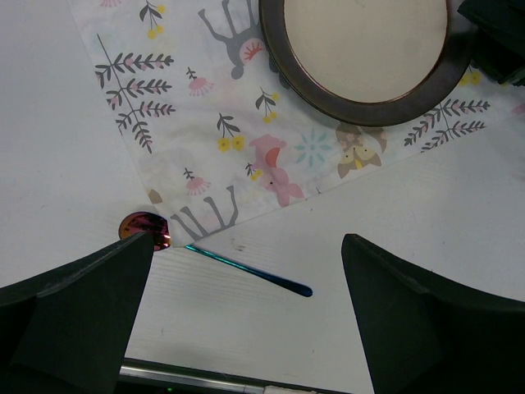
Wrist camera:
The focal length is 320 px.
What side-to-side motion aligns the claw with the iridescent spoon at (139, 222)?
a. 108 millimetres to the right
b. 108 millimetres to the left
b
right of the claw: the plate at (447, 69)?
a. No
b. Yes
b
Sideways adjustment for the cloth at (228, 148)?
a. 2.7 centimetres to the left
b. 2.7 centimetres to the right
a
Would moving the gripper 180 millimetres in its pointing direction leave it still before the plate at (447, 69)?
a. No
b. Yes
b
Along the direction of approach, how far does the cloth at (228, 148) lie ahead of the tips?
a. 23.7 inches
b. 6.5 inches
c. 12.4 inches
b
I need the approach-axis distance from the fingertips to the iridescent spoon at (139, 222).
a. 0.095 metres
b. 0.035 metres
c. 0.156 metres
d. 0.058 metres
a
